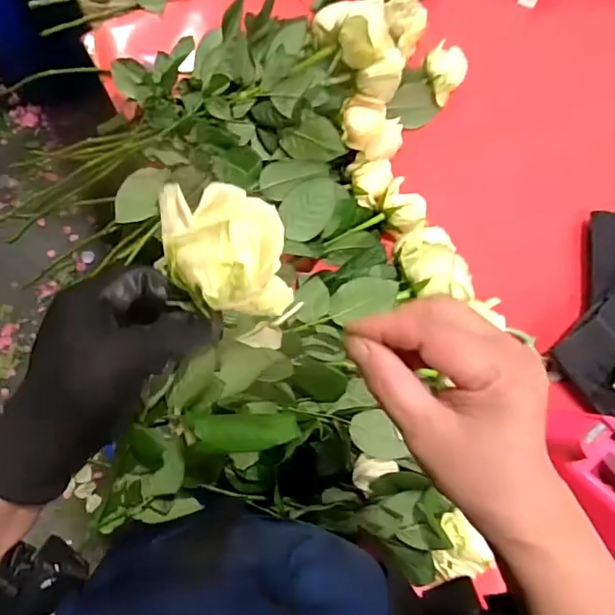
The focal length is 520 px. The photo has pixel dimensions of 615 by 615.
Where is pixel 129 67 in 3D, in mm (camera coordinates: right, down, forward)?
(-207, -271, 589)

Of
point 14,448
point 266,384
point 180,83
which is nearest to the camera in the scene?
point 14,448

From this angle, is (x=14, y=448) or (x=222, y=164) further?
(x=222, y=164)

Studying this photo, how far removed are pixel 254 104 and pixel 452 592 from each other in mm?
497

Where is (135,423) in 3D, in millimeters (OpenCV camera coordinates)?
(-110, 75, 310)

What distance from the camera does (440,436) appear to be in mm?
253

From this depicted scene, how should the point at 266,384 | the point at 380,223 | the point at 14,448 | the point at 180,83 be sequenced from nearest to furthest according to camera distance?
1. the point at 14,448
2. the point at 266,384
3. the point at 180,83
4. the point at 380,223

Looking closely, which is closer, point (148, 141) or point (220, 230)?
point (220, 230)

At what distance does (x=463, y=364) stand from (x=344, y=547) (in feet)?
0.653

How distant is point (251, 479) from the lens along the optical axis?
1.652 feet

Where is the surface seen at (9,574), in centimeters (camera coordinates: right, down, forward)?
(-16.3, 14.7, 24.8)

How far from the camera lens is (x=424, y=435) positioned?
10.09 inches

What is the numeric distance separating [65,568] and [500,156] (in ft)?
2.480

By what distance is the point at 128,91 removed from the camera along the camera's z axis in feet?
1.990

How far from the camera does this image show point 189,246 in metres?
0.259

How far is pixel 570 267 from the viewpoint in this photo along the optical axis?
722 mm

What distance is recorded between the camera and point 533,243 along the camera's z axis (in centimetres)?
75.6

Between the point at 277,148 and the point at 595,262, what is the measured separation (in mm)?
409

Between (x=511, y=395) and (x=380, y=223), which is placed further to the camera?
(x=380, y=223)

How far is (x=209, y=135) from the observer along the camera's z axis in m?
0.577

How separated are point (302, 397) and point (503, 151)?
0.479m

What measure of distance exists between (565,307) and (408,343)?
499 mm

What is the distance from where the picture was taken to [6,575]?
24.7 cm
